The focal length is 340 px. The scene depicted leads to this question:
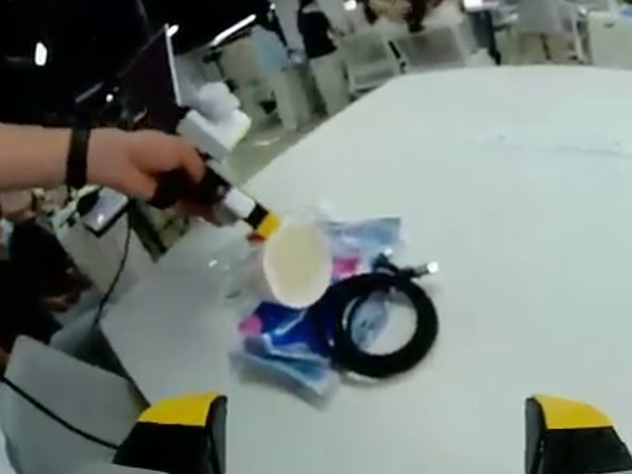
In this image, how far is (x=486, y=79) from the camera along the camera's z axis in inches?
30.79

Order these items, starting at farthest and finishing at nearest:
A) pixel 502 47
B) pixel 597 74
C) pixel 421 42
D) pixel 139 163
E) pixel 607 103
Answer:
pixel 502 47
pixel 421 42
pixel 597 74
pixel 607 103
pixel 139 163

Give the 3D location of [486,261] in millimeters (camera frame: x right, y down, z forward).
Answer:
(166, 25, 305)

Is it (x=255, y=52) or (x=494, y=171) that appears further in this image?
(x=255, y=52)

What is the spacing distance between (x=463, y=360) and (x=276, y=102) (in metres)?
4.365

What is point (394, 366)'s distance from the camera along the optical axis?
0.247 m

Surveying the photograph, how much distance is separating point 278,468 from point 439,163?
0.459 metres

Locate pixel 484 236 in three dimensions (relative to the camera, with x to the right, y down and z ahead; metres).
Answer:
(0.179, -0.001, 0.333)

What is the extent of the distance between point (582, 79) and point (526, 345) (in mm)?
787

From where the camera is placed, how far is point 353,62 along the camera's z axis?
9.024ft

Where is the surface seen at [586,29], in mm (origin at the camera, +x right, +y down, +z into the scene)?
(2159, -1775, 1769)

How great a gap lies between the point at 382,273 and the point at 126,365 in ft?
1.204

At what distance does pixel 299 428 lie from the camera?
24.6 cm

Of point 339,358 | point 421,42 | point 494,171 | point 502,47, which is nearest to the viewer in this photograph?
point 339,358

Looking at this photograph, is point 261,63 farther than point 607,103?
Yes

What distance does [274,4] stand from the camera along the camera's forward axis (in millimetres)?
4178

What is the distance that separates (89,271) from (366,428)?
179.2 centimetres

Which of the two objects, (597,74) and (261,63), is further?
(261,63)

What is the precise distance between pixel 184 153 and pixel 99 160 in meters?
0.091

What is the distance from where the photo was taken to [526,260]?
0.283 metres

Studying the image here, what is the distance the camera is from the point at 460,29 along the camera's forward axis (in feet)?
6.194

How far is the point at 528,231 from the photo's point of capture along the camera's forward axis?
0.310 metres

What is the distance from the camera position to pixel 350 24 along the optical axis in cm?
270.3
